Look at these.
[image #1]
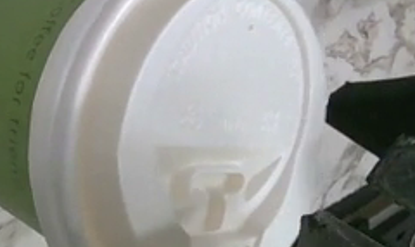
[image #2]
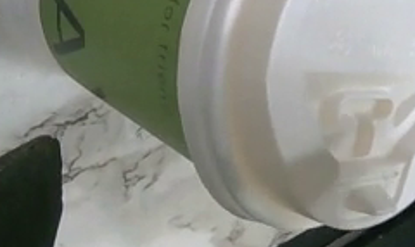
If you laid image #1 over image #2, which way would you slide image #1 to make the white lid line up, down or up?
up
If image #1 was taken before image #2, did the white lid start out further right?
no
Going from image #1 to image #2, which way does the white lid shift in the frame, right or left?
right
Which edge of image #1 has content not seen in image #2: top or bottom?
top
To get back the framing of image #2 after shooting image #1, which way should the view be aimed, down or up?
down
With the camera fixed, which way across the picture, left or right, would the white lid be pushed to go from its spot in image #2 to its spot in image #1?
left
